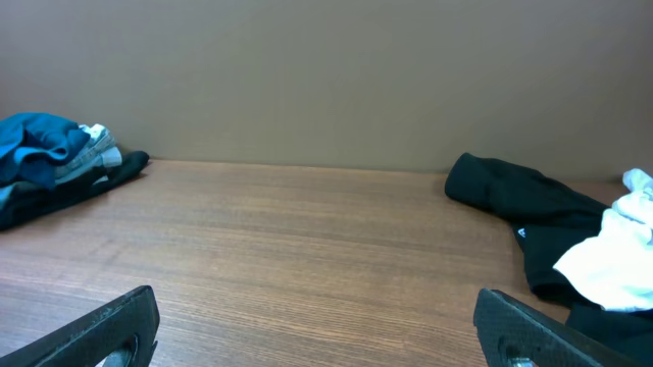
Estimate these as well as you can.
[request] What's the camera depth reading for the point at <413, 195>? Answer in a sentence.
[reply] It's roughly 53.4 cm from the lens.
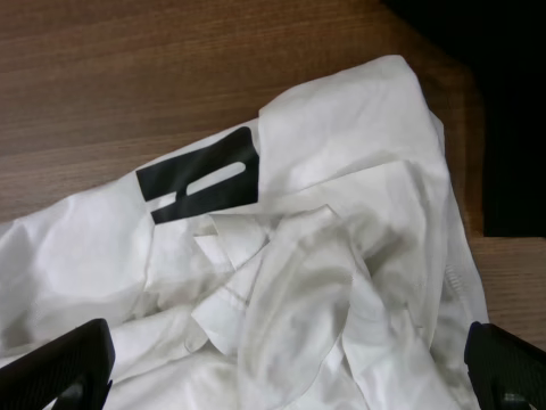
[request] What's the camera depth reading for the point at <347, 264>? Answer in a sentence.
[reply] It's roughly 17.1 cm from the lens.
